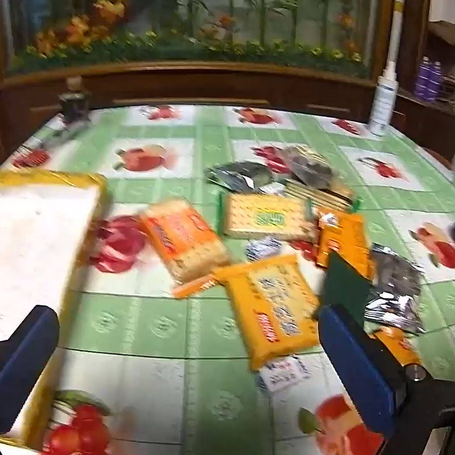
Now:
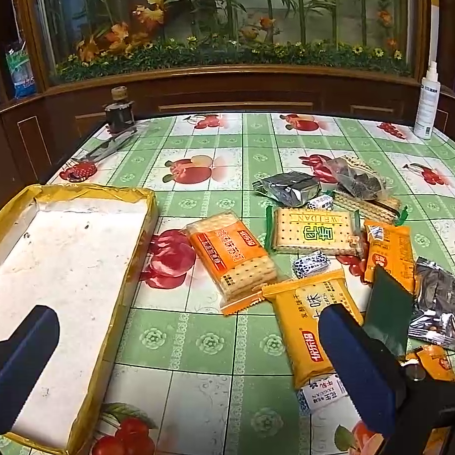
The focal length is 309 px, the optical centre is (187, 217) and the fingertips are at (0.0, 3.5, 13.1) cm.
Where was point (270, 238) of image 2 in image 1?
[222, 223]
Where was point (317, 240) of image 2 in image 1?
[269, 225]
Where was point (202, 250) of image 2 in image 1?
[152, 234]
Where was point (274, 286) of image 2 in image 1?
[226, 269]
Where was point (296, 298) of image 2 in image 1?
[250, 281]
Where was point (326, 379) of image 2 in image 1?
[283, 361]
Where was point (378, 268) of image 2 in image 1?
[332, 253]
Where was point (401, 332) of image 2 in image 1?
[357, 314]
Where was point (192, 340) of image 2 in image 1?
[144, 324]
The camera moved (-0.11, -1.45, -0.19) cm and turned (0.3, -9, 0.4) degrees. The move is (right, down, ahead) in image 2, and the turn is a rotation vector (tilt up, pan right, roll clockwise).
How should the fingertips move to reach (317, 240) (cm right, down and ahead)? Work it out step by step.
In image 1: (269, 225)
Lens distortion: too large to triangulate
Estimated depth ~ 28.9 cm
Right of the camera ~ 13.0 cm
Down from the camera ~ 2.3 cm
Offset = (right, down, depth) - fingertips = (13.0, 2.3, 28.9) - (0.0, 3.5, 13.1) = (13.0, -1.2, 15.8) cm
If I closed now, would that point be between the fingertips? no
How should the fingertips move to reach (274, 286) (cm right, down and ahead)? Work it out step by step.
In image 1: (226, 269)
Lens distortion: too large to triangulate
Estimated depth ~ 25.7 cm
Right of the camera ~ 7.6 cm
Down from the camera ~ 6.0 cm
Offset = (right, down, depth) - fingertips = (7.6, 6.0, 25.7) - (0.0, 3.5, 13.1) = (7.6, 2.5, 12.6) cm
If I closed now, would that point be between the fingertips? no
